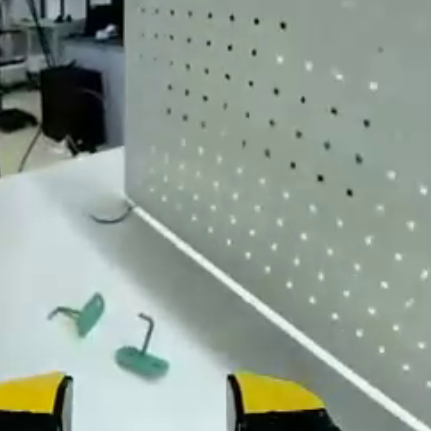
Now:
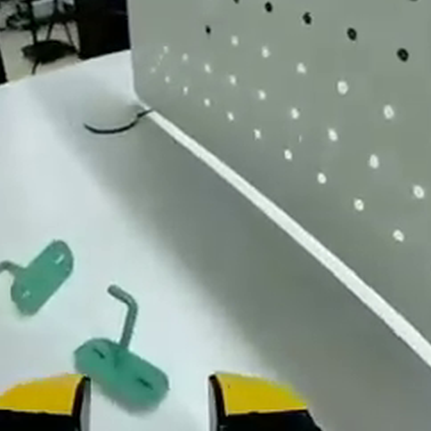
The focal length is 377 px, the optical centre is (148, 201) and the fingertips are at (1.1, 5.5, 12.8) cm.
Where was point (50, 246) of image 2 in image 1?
[94, 296]
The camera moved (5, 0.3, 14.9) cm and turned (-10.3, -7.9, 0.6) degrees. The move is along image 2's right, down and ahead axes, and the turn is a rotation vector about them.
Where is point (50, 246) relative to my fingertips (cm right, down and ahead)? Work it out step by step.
Match in image 1: (94, 296)
Lens distortion: small
Corrected for the turn = (94, 296) rotated by (10.3, 7.9, -0.6) degrees = (148, 226)
Parallax in x = 148 − 50 = 98 px
Pixels from centre = 148 − 148 = 0 px
Depth = (focal length × move right − pixels from centre × move ahead) / parallax = (377 × 5 − 0 × 14.9) / 98 = (1885 − 0) / 98 = 1885 / 98 = 19.2 cm
Right of the camera ≈ -5.1 cm
Down from the camera ≈ 2.4 cm
Offset = (right, down, depth) − fingertips = (-5.1, 2.4, 19.2) − (1.1, 5.5, 12.8) = (-6.2, -3.1, 6.4) cm
If I closed now, would that point be between the fingertips? no
